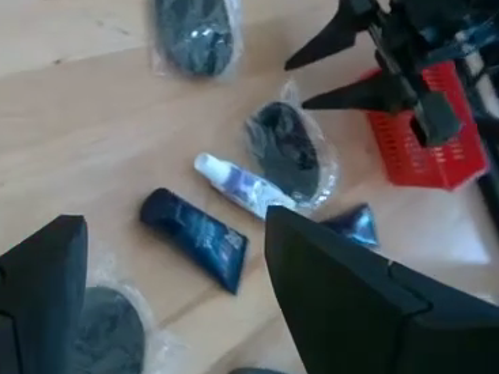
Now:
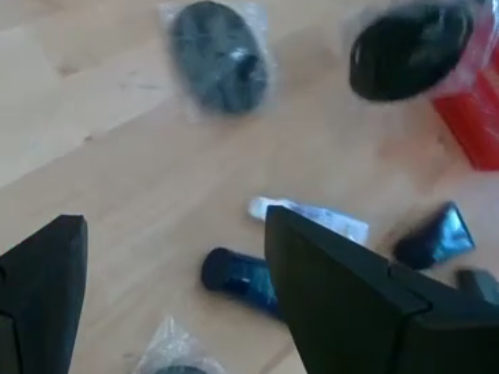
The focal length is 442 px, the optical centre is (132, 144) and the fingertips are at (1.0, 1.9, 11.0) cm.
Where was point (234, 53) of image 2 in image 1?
[207, 23]
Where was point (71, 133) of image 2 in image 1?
[40, 53]
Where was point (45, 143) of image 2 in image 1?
[14, 55]
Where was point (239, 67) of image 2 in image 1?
[209, 37]
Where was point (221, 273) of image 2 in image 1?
[159, 210]
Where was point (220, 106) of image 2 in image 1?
[186, 67]
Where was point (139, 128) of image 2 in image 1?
[106, 66]
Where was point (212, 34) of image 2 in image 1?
out of view
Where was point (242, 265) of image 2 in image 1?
[178, 207]
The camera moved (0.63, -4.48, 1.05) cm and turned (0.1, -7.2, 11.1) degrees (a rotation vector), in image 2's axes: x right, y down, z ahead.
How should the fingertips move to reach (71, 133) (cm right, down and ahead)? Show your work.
Match in image 1: (40, 53)
Lens distortion: small
With the camera's turn undone = (40, 53) rotated by (-0.1, 7.2, -11.1) degrees = (81, 69)
Shift in y = 69 - 133 = -64 px
Pixels from centre = 69 - 144 = -75 px
Depth = (focal length * move down - pixels from centre * move ahead) / shift = (442 * (-4.48) - (-75) * 1.05) / (-64) = (-1980.16 - (-78.75)) / (-64) = -1901.41 / (-64) = 29.7 cm
Right of the camera = (x - centre x) * depth / focal length = (71 - 132) * 29.7 / 442 = -4.1 cm
Down from the camera = (y - centre y) * depth / focal length = (133 - 144) * 29.7 / 442 = -0.7 cm
From the fingertips = (right, down, depth) - fingertips = (-4.1, -0.7, 29.7) - (1.0, 1.9, 11.0) = (-5.1, -2.6, 18.7) cm
Between the fingers? no
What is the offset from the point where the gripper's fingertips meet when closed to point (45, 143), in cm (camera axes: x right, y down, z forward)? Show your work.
Match in image 1: (14, 55)
Lens distortion: small
With the camera's turn undone = (14, 55) rotated by (-0.1, 7.2, -11.1) degrees = (57, 77)
Shift in y = 77 - 143 = -66 px
Pixels from centre = 77 - 144 = -67 px
Depth = (focal length * move down - pixels from centre * move ahead) / shift = (442 * (-4.48) - (-67) * 1.05) / (-66) = (-1980.16 - (-70.35)) / (-66) = -1909.81 / (-66) = 28.9 cm
Right of the camera = (x - centre x) * depth / focal length = (45 - 132) * 28.9 / 442 = -5.7 cm
Down from the camera = (y - centre y) * depth / focal length = (143 - 144) * 28.9 / 442 = -0.1 cm
From the fingertips = (right, down, depth) - fingertips = (-5.7, -0.1, 28.9) - (1.0, 1.9, 11.0) = (-6.7, -2.0, 17.9) cm
Between the fingers? no
